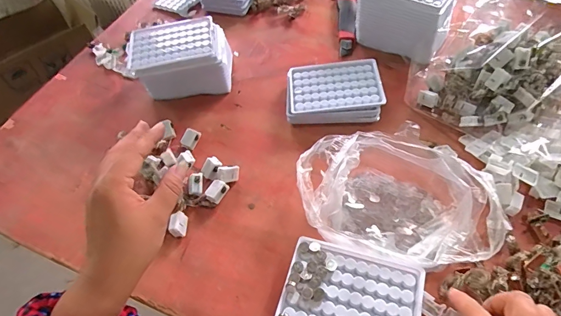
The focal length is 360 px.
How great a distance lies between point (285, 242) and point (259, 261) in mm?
37

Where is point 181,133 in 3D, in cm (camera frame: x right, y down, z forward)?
(-14.3, -3.5, 52.4)

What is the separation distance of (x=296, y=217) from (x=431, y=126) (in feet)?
0.775

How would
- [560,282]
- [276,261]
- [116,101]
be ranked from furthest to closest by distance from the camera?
[116,101] → [276,261] → [560,282]

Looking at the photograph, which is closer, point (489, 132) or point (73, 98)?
point (489, 132)

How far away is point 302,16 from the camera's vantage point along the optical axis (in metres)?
0.682

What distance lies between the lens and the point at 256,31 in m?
0.673

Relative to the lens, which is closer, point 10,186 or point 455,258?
point 455,258

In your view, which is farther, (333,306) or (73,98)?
(73,98)

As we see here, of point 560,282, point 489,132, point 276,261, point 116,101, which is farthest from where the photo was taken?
point 116,101

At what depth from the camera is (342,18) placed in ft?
2.149

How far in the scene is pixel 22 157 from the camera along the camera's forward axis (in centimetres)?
52.6

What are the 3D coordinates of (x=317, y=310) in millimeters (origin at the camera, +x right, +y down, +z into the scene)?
(36, 146, 349)

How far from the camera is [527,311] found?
0.949 ft

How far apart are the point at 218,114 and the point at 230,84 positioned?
5.6 cm

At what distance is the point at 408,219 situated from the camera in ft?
1.406

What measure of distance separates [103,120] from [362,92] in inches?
15.59

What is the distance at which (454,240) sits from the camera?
374 mm

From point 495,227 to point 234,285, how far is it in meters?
0.280

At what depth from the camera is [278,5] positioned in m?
0.697

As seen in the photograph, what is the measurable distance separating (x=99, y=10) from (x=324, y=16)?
96.7cm

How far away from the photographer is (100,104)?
0.586m

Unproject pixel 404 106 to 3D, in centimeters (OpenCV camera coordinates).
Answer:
(18.3, -7.6, 53.6)
